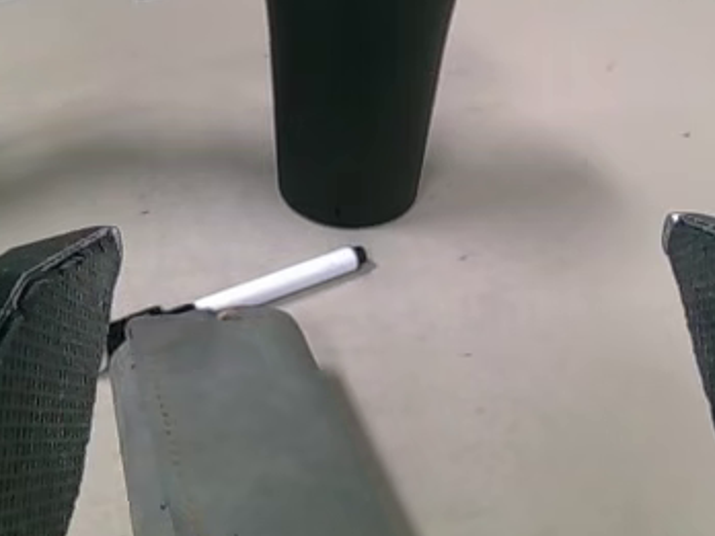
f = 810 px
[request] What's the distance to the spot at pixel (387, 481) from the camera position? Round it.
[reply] 24 cm
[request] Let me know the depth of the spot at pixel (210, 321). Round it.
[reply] 24 cm
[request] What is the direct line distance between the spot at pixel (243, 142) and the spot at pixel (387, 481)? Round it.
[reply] 20 cm
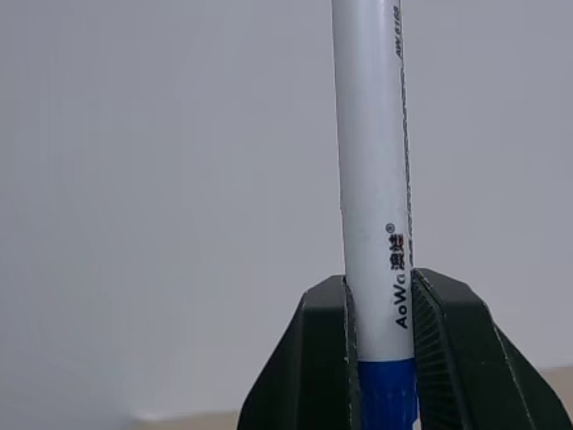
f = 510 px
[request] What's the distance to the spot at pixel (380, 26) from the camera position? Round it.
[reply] 9 cm
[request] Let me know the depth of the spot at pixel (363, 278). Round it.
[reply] 9 cm
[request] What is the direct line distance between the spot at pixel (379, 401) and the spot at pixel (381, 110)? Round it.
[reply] 5 cm
